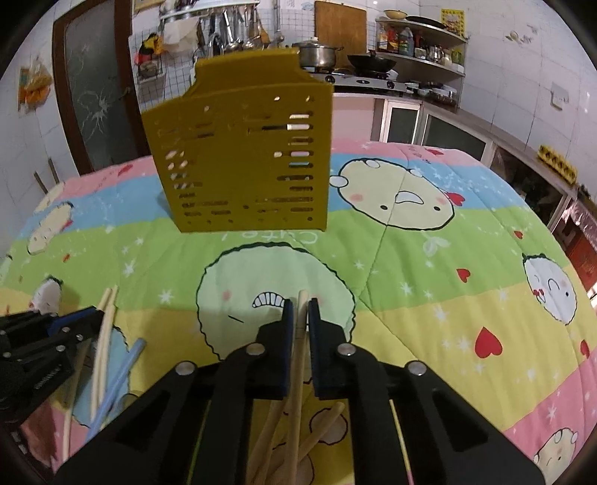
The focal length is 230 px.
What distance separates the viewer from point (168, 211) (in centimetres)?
23.2

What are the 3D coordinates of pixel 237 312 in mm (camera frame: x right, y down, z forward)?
(-42, 46, 148)

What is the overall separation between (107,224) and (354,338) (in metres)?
0.31

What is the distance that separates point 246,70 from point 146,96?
1425 millimetres

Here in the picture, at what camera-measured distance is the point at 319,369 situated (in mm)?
70

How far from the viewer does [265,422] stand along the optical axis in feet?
0.32

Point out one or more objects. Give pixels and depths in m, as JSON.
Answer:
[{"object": "yellow holder", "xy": [243, 157], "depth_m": 0.163}]

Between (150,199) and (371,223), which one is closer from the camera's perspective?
(371,223)

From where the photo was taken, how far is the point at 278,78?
177 millimetres

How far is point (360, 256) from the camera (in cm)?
18.3

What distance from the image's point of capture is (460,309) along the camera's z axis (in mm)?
137

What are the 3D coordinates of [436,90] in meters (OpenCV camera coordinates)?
(1.013, -1.142, 1.182)

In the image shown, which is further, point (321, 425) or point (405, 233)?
point (405, 233)

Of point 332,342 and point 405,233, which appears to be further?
point 405,233

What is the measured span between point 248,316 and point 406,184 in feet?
0.76

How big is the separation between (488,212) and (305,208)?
0.23 metres

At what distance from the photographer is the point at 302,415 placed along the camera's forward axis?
0.337ft

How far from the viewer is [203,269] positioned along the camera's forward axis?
17.3cm
